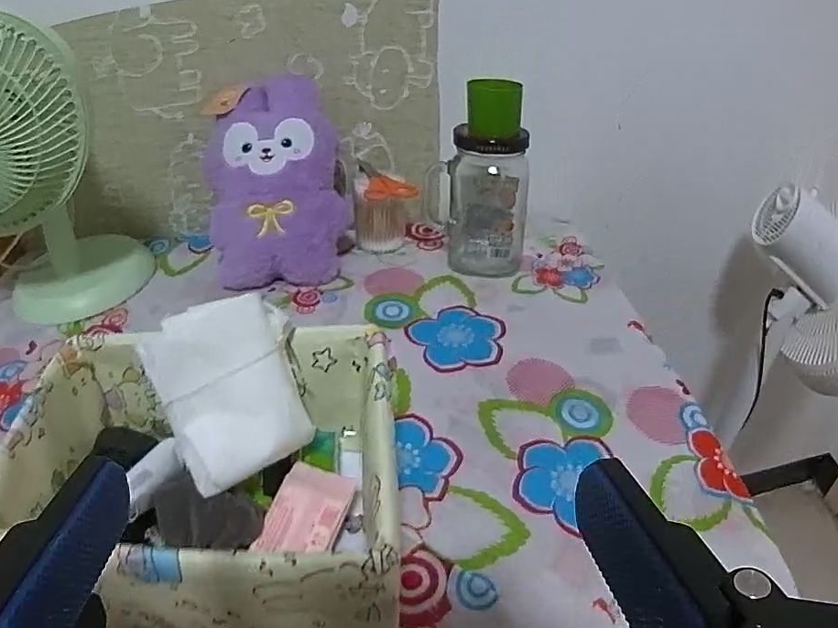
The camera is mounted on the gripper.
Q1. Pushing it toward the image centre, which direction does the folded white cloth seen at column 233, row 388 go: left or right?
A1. right

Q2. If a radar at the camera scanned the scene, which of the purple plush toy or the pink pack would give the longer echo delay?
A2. the purple plush toy

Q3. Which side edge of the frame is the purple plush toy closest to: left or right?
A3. left

